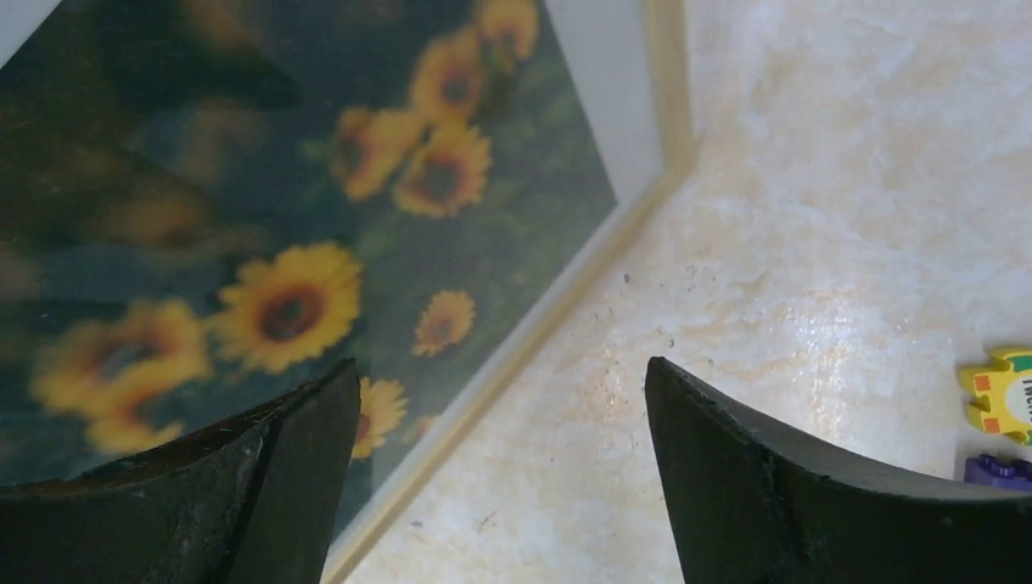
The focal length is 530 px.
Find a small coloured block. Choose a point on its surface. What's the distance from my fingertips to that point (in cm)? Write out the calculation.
Where the fingertips would meet: at (502, 368), depth ≈ 14.9 cm
Small coloured block: at (998, 383), depth ≈ 30.1 cm
Forward = object depth - fingertip depth = 30.1 - 14.9 = 15.2 cm
Right of the fingertips ≈ 28.3 cm
Down from the fingertips ≈ 3.1 cm
Distance = sqrt(forward^2 + right^2 + down^2) = sqrt(15.2^2 + 28.3^2 + 3.1^2) = 32.3 cm
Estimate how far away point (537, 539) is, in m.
0.421
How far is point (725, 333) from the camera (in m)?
0.367
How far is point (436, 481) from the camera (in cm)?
45.1
